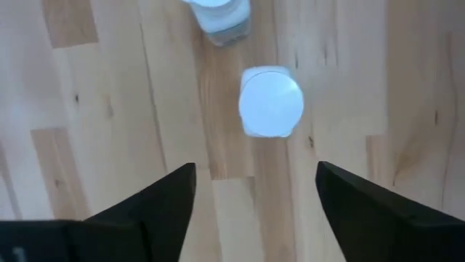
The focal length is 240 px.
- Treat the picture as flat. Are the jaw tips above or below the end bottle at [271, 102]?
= below
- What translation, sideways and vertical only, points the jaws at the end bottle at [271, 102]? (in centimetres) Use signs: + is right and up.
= (1.2, 2.3)
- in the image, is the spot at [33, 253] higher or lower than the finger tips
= lower
